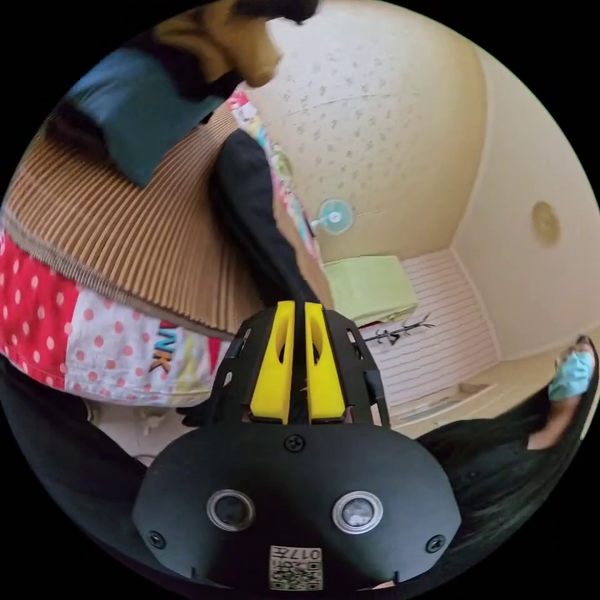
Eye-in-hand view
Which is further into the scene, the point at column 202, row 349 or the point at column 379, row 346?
The point at column 379, row 346
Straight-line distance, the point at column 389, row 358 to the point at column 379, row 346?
0.27 meters
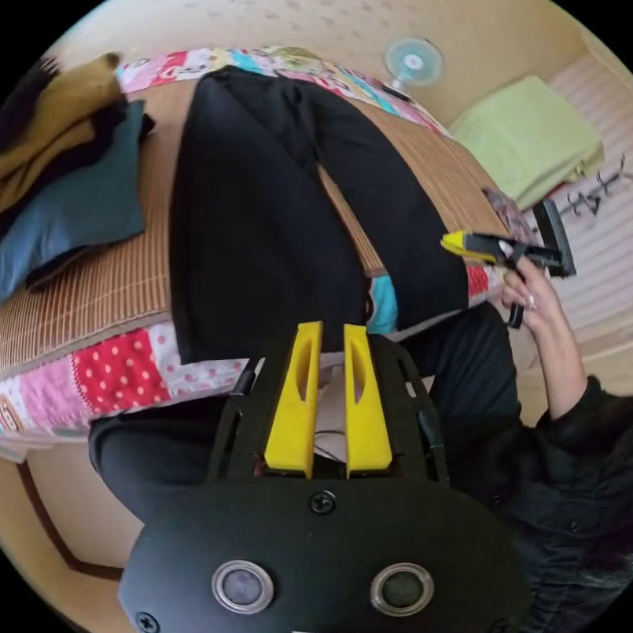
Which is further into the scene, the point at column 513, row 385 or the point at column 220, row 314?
The point at column 513, row 385
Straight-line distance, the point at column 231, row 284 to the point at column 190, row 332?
0.08 meters
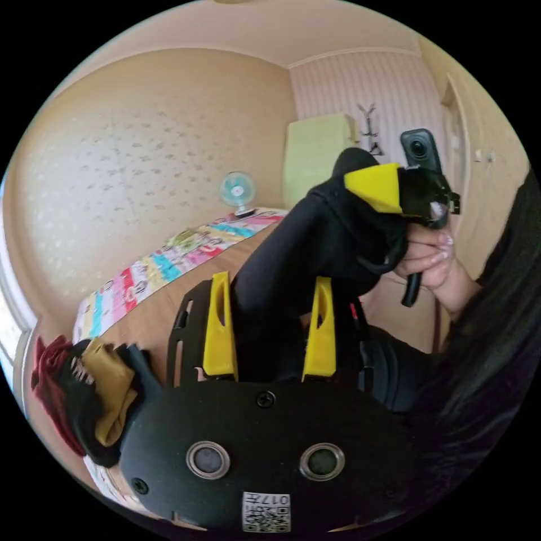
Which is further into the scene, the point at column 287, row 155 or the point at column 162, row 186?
The point at column 287, row 155
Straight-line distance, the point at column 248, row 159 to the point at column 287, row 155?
0.84 meters
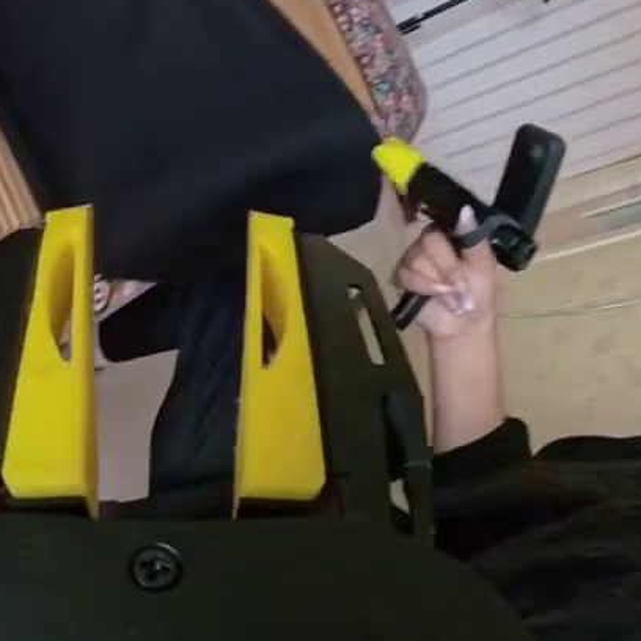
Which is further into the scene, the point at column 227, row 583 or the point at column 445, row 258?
The point at column 445, row 258
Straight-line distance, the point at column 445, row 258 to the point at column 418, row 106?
0.99 meters
